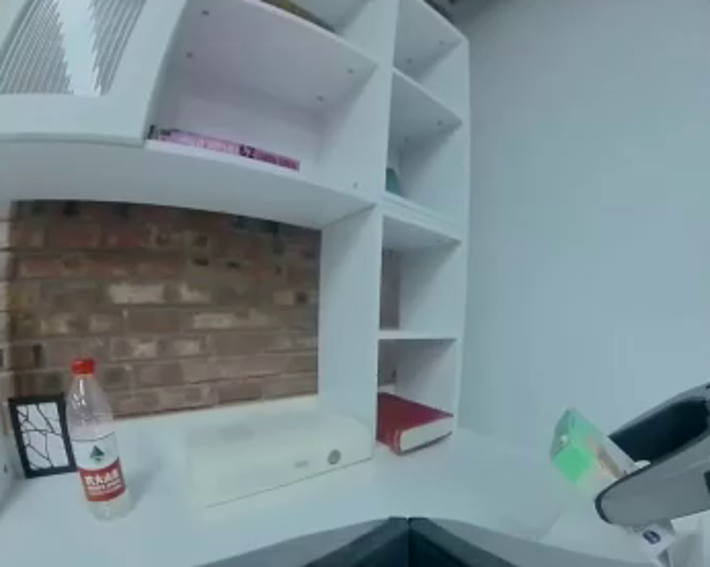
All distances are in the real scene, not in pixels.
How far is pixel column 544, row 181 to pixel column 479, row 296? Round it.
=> 0.46 metres.
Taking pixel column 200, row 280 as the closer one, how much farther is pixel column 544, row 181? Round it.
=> 0.22 metres.
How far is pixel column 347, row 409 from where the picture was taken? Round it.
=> 0.64 metres.
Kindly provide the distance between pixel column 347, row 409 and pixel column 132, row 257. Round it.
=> 0.58 metres.
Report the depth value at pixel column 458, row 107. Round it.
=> 0.84 metres.
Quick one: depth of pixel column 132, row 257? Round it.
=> 0.63 metres.
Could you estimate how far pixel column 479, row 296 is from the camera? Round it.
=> 1.09 metres.
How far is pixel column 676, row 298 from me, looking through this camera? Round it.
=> 0.56 metres.
